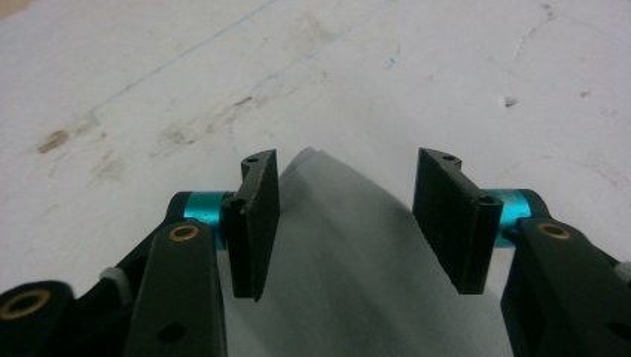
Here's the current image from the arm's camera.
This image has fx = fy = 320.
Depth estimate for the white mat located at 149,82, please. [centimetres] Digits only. 18.5
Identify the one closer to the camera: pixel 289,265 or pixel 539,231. pixel 539,231
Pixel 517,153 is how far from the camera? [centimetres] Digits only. 13.5
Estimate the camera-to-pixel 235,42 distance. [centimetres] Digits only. 19.0
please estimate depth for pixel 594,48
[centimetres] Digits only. 15.2
